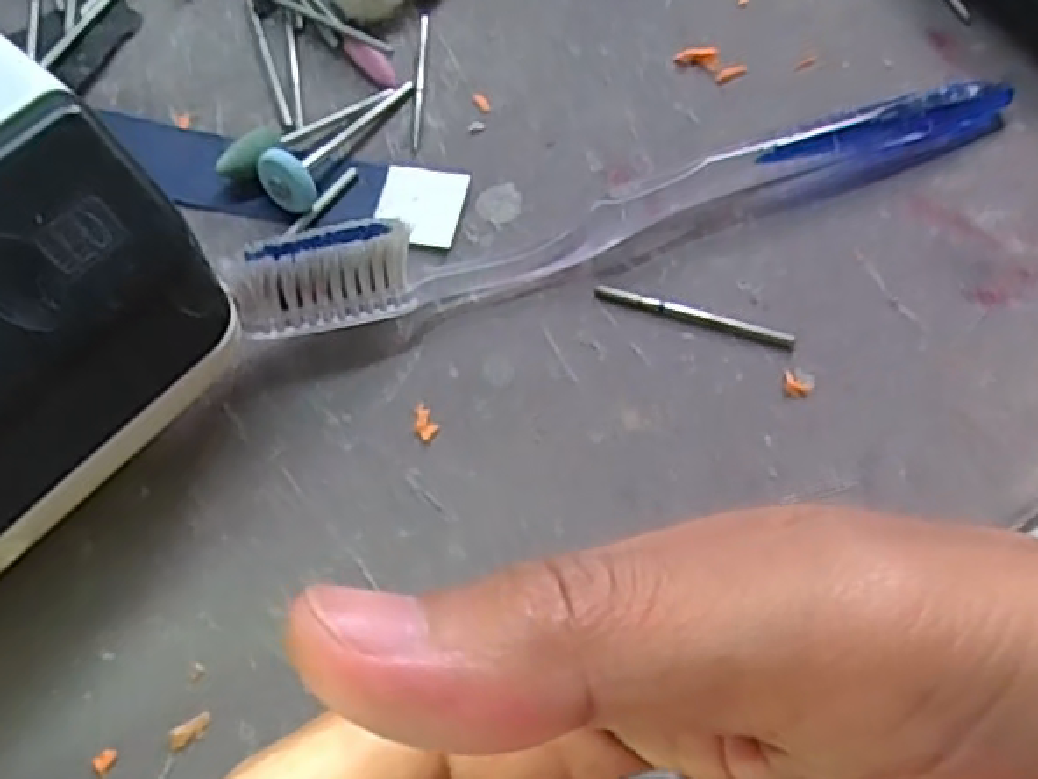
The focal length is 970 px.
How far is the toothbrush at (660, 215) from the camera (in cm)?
21.3
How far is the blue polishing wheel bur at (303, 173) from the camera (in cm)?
22.4
